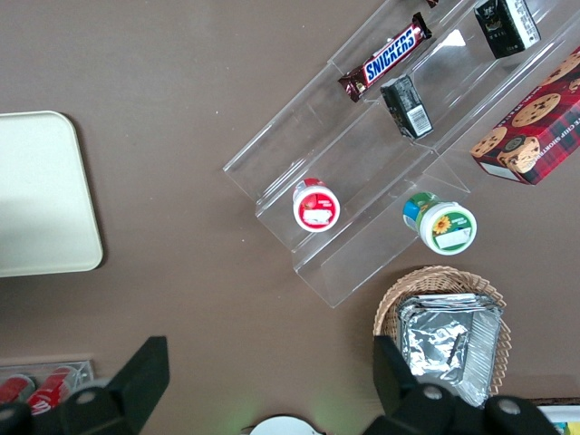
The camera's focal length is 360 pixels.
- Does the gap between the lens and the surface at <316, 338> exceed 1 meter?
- no
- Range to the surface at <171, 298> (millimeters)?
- 628 millimeters
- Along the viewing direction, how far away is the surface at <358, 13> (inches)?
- 20.5 inches
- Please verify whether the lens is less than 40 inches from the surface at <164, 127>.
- yes
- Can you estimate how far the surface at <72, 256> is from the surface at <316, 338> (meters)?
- 0.443 meters
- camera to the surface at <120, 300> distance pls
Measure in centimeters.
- 62.8 centimeters
